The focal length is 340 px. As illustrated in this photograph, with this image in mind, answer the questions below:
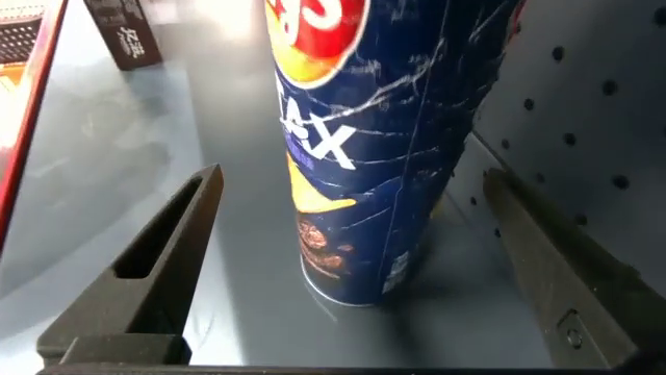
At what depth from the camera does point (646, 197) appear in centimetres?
12.1

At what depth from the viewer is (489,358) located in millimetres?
183

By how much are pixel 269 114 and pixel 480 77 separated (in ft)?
0.777

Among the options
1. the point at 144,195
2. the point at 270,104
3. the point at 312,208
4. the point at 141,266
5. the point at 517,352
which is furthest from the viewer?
the point at 270,104

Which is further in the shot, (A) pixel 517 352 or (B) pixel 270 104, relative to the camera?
(B) pixel 270 104

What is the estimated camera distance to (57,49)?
14.34 inches

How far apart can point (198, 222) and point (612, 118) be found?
149mm

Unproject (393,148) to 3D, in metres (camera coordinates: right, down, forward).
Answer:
(0.017, -0.010, 0.091)

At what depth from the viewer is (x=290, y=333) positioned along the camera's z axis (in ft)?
0.621

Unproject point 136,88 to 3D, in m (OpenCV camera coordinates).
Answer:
(-0.184, -0.094, 0.320)

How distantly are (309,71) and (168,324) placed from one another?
69mm

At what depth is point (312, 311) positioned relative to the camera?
196mm

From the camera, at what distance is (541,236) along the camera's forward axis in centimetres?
8.9

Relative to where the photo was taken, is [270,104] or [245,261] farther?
[270,104]

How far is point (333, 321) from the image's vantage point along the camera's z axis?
194 mm

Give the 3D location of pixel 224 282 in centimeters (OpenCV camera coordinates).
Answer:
(-6.5, 5.8, 20.6)

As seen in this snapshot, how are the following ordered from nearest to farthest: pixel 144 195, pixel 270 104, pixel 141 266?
pixel 141 266
pixel 144 195
pixel 270 104

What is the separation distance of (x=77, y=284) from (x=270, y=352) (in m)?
0.126

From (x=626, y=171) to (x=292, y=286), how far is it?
169 mm

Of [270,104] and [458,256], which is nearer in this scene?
[458,256]

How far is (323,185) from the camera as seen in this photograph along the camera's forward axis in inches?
4.43

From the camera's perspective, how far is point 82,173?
10.09 inches

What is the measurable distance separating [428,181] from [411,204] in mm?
11
